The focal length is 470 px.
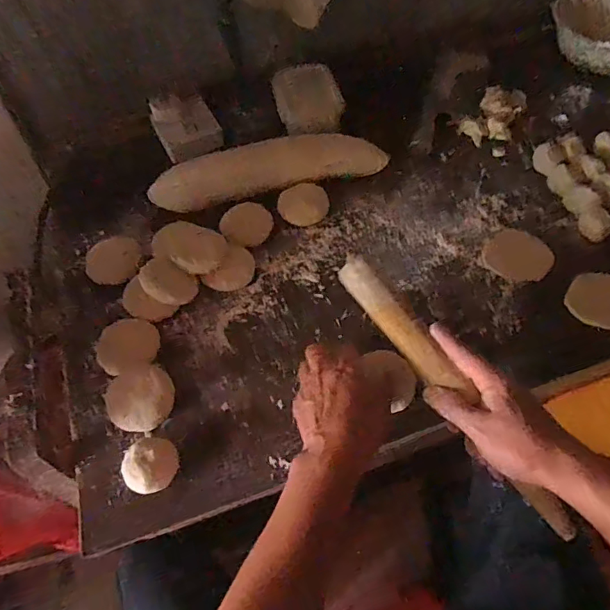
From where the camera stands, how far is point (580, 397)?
69.3cm

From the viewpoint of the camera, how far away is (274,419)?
492 mm

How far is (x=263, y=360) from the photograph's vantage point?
0.53m

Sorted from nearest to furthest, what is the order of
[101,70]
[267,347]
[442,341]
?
[442,341], [267,347], [101,70]

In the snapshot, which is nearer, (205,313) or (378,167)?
(205,313)

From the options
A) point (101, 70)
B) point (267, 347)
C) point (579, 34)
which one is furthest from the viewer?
point (579, 34)

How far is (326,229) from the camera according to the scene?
0.63m

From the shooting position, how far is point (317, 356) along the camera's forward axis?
0.47 meters

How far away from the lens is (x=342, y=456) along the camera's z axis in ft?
1.24

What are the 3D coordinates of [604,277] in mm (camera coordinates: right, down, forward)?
(354, -32, 557)

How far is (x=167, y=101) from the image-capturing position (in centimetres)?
70.1

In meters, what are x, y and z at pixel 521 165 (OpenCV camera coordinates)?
(0.315, -0.203, 0.687)

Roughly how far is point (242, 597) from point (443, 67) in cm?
79.5

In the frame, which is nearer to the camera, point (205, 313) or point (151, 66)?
point (205, 313)

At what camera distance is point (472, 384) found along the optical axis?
1.350 feet

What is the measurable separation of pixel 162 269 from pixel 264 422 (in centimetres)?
22.0

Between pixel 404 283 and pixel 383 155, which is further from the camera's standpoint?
pixel 383 155

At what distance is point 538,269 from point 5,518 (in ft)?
2.36

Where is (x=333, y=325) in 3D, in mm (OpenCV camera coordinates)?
(33, 24, 557)

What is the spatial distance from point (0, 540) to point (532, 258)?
0.74 metres

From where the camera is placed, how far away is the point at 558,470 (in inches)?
13.78

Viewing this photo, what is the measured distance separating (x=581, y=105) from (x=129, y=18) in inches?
27.67

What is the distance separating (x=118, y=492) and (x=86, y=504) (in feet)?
0.10
